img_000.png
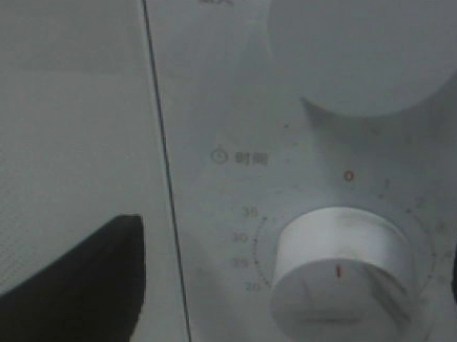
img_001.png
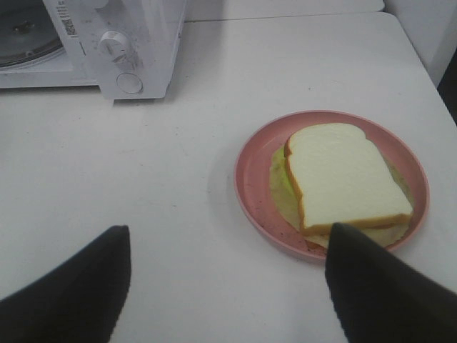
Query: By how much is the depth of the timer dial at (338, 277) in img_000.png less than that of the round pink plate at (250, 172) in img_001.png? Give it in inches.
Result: 12.5
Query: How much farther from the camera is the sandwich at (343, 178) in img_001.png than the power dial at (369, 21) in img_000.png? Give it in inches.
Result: 11.1
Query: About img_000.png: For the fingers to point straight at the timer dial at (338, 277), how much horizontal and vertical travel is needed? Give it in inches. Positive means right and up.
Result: +0.3, -0.3
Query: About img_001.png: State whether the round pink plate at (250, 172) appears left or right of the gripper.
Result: right
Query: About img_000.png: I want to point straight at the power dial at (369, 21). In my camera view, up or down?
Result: up
